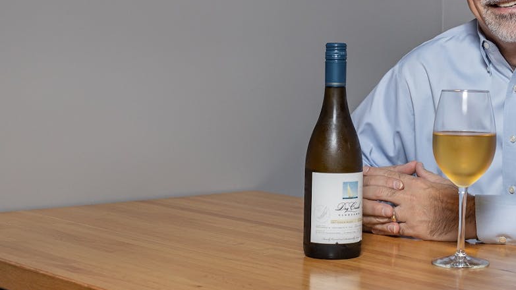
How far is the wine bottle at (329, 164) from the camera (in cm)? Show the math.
Opposite edges: (334, 43), (333, 260)
Physical size: about 25.7 cm
Size in pixels = sqrt((334 - 333)^2 + (260 - 43)^2) = 217 px
Focal length: about 920 px
Distance = focal length * physical size / size in pixels = 920 * 25.7 / 217 = 109.0 cm
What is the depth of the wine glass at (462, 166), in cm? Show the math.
Opposite edges: (464, 89), (464, 268)
Physical size: about 20.4 cm
Size in pixels = 268 - 89 = 179 px
Distance = focal length * physical size / size in pixels = 920 * 20.4 / 179 = 104.8 cm
